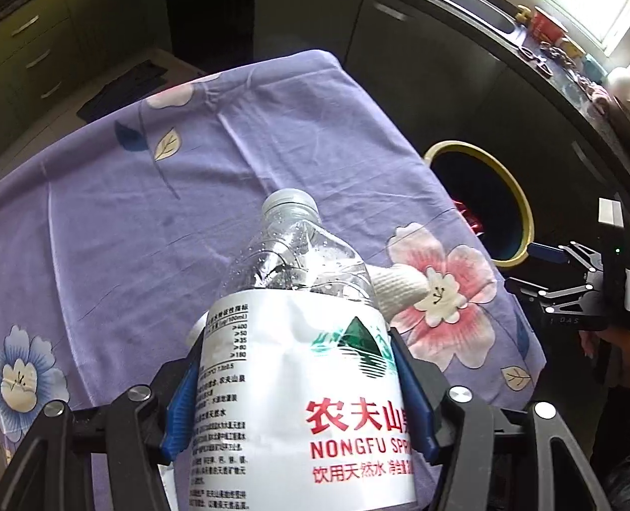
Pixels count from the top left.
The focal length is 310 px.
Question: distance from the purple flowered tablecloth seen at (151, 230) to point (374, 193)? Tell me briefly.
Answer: 24.3 centimeters

